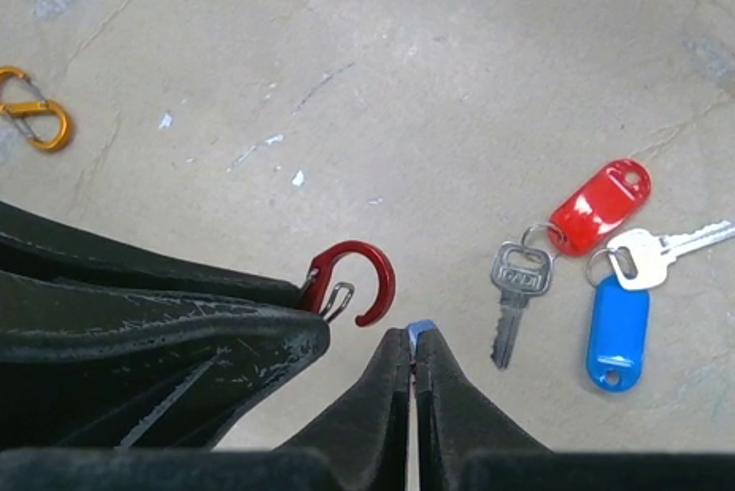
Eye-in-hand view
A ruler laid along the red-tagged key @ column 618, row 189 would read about 5 cm.
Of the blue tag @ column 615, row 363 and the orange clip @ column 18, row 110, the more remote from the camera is the orange clip.
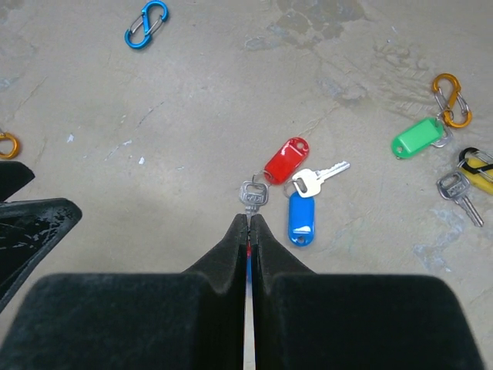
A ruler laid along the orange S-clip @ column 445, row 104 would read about 5 cm.
